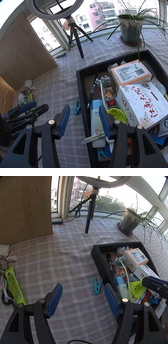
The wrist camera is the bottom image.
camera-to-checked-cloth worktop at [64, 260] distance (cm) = 26.9
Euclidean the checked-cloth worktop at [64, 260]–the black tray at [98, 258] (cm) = 11.6
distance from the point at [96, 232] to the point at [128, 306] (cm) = 36.7
